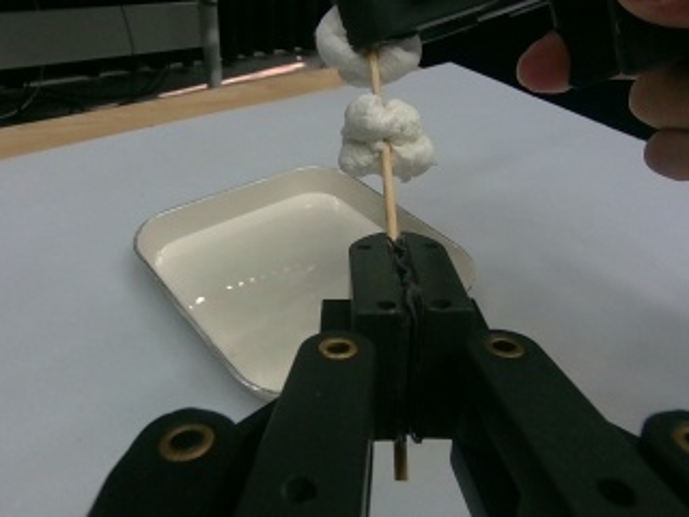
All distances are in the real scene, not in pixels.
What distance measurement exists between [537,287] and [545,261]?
0.030 meters

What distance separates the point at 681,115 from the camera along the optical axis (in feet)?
0.459

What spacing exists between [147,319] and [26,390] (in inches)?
2.26

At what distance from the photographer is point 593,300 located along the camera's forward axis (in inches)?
11.00

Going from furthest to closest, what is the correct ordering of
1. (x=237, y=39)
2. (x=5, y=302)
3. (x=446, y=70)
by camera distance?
(x=237, y=39)
(x=446, y=70)
(x=5, y=302)

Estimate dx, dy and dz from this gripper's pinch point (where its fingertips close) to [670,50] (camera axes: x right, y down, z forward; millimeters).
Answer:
(83, -67, 18)

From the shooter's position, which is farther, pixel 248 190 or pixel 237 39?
pixel 237 39

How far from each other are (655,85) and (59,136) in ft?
1.435

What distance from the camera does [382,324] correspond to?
78mm

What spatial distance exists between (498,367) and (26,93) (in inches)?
83.68

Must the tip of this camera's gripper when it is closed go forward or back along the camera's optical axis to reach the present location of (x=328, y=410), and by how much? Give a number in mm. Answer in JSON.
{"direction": "back", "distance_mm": 55}

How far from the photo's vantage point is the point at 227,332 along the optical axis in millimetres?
233

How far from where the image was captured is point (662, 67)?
0.142 meters

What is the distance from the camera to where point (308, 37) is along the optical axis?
2.522 meters

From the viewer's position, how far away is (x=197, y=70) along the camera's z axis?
7.156 feet

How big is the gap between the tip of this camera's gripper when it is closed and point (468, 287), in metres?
0.155

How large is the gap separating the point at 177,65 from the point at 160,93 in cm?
26.4

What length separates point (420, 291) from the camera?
84mm

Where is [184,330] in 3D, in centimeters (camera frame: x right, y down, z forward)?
(-8.0, 3.6, 23.3)

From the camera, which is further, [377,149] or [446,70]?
[446,70]

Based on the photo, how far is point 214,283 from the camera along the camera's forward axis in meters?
0.258

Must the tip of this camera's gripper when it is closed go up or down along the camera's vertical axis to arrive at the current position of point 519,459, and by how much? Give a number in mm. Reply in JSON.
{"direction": "down", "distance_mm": 16}

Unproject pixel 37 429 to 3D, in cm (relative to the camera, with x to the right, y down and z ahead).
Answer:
(-12.3, 6.9, 18.7)

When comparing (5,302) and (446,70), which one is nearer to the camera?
(5,302)

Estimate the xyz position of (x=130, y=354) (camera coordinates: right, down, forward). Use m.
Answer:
(-0.100, 0.045, 0.219)

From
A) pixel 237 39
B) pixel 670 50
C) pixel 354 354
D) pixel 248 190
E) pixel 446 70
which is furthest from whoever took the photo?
pixel 237 39

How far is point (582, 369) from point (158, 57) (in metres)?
2.267
